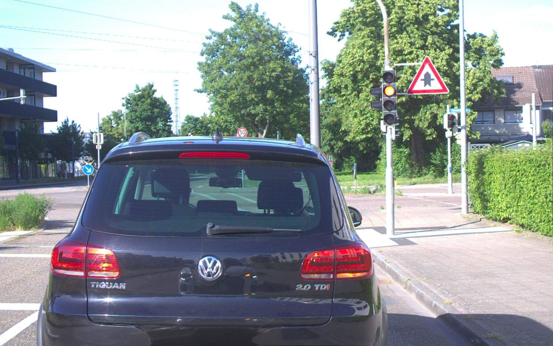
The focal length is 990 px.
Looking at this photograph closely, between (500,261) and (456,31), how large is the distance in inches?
1514

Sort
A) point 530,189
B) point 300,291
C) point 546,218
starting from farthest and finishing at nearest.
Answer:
point 530,189, point 546,218, point 300,291

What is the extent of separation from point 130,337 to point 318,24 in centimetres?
4775

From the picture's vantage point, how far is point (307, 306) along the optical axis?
4688 millimetres

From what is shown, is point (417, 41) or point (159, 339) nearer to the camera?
point (159, 339)

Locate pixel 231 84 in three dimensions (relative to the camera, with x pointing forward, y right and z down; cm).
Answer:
(6761, -297, -579)

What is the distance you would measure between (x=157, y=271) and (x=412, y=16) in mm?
48134

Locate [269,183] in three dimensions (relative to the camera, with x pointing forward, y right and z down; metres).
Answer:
(4.81, -0.02, 0.07)

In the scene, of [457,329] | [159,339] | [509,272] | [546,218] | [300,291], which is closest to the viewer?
[159,339]

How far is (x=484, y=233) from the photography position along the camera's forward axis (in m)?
19.0

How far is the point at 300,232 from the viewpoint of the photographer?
4.65m

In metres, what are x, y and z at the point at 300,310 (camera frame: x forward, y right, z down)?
(4.66, 0.12, 0.66)

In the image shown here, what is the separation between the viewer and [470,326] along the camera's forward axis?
8.67 m

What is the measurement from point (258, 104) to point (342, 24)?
52.6 feet

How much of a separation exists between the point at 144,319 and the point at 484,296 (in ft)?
21.6

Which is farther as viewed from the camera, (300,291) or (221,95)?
(221,95)

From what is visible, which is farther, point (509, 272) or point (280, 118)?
point (280, 118)

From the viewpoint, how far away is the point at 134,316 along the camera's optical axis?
4.62m

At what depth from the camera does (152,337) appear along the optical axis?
15.2ft

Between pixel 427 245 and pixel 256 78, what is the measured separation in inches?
1946

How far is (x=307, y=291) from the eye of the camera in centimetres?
467

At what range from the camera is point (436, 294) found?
1078cm

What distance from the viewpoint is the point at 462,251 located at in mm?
15456
